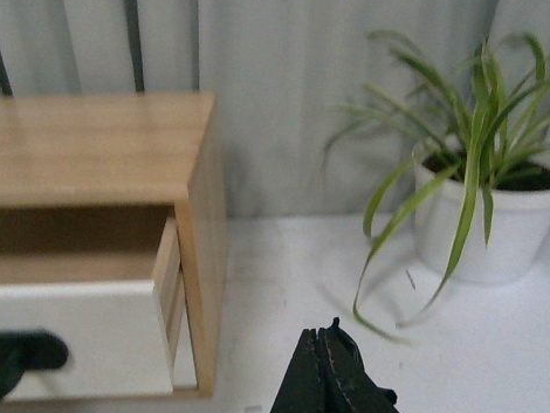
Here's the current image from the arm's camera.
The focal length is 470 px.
How much distance separates the camera from the surface at <357, 124>, in meters?
=> 0.644 metres
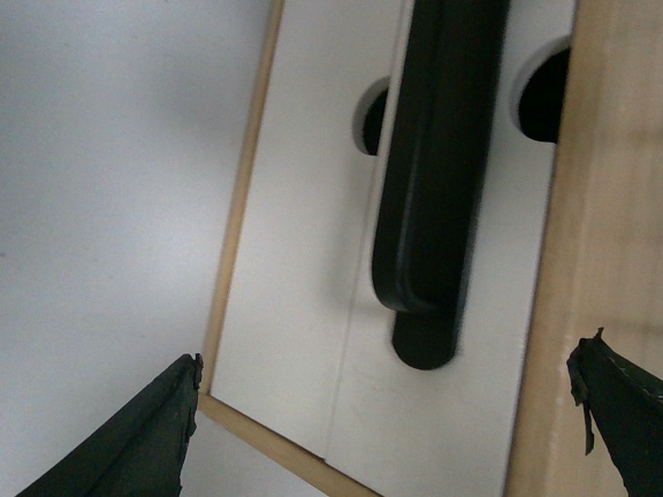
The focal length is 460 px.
How much distance separates the camera from the surface at <318, 115>, in meters?
=> 0.256 metres
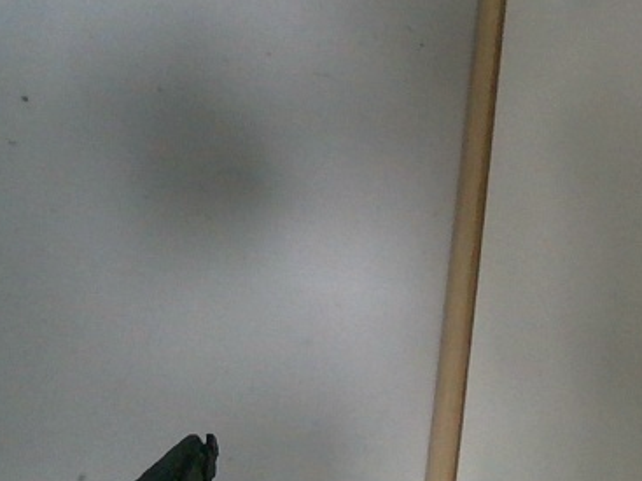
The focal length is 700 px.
How much distance separates the camera from the surface at <133, 237>, in meters?
=> 0.217 metres
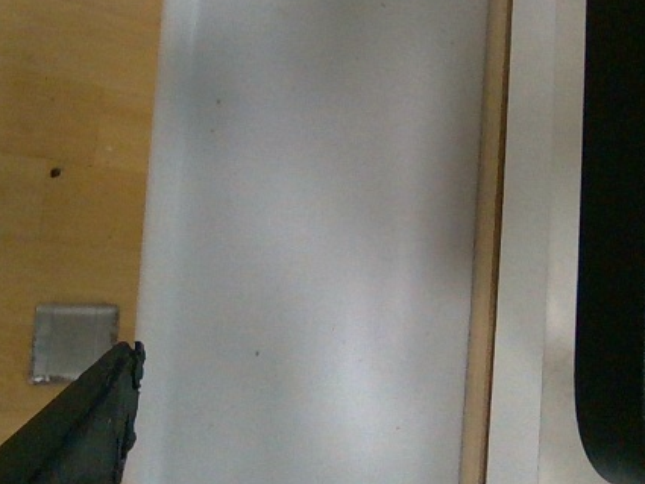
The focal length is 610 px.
How much distance separates the camera from the surface at <498, 170>, in meters?
=> 0.314 metres
